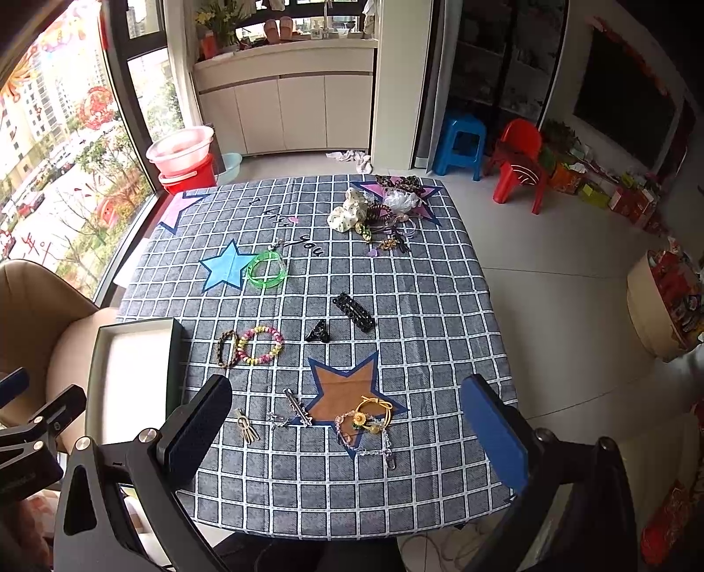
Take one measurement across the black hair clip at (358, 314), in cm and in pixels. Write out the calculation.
True size ≈ 8.1 cm
Edge pixels: (338, 295), (372, 328)
Apparent size = √((372 - 338)² + (328 - 295)²) = 47 px
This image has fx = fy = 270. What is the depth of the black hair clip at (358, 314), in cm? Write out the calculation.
Depth = focal length · true size / apparent size = 270 · 8.1 / 47 = 46.5 cm
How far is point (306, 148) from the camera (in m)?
1.690
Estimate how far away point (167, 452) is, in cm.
6.0
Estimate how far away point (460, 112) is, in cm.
141.4
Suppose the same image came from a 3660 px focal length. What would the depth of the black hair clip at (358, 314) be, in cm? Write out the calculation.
Depth = focal length · true size / apparent size = 3660 · 8.1 / 47 = 630.8 cm
